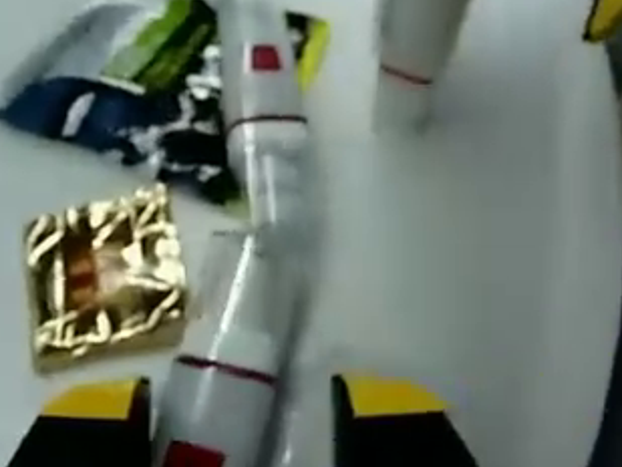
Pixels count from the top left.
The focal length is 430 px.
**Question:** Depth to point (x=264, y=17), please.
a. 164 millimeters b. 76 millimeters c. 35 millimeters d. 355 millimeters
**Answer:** a. 164 millimeters

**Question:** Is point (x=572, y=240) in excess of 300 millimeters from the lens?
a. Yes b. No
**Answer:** b. No

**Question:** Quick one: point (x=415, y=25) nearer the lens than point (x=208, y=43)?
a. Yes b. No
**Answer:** a. Yes

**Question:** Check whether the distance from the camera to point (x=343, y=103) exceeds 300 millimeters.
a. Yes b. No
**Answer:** b. No

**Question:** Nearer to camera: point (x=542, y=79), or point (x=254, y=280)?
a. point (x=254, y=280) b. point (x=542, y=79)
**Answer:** a. point (x=254, y=280)

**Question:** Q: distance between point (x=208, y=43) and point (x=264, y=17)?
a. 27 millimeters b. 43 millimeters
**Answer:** b. 43 millimeters

